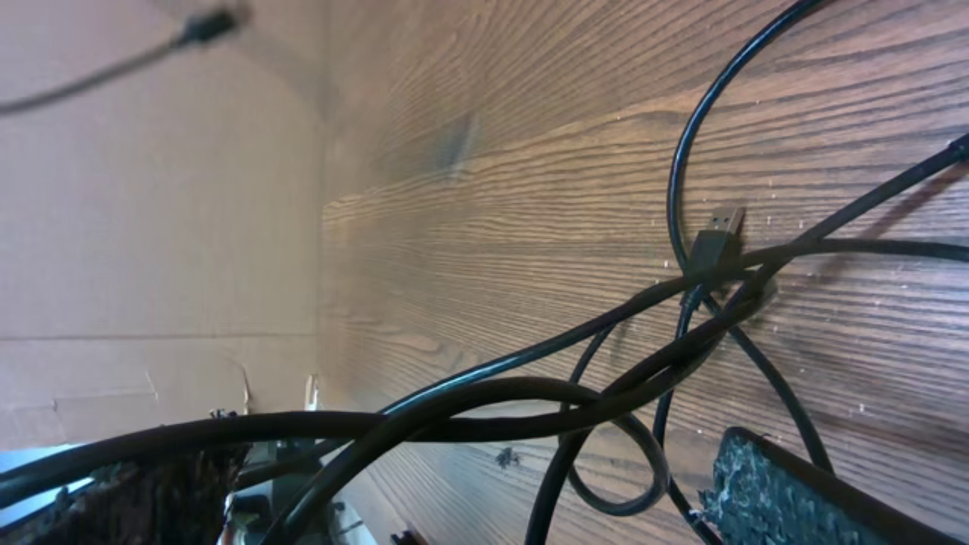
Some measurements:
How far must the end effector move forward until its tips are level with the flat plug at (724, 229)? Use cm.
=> 13.6 cm
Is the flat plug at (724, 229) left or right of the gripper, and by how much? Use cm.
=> right by 10.8 cm
